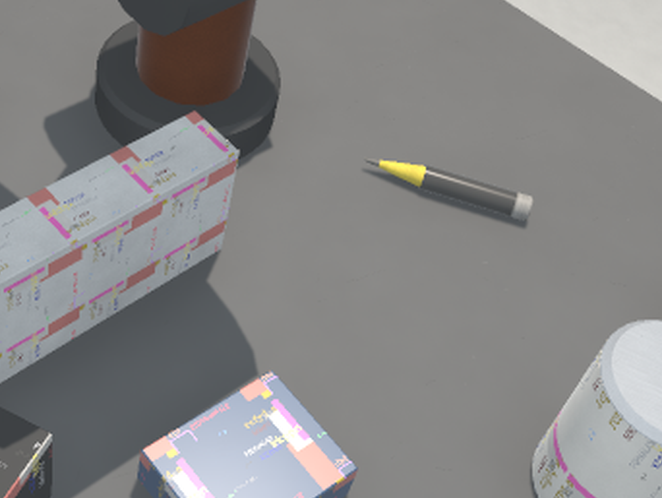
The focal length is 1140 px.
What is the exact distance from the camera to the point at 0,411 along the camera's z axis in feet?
1.706

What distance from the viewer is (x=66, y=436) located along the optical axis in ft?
1.927

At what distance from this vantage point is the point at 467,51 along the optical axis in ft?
2.776

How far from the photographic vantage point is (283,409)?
58.8cm

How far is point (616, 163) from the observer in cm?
79.9

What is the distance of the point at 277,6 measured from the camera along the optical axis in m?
0.838

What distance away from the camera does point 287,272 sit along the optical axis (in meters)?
0.683
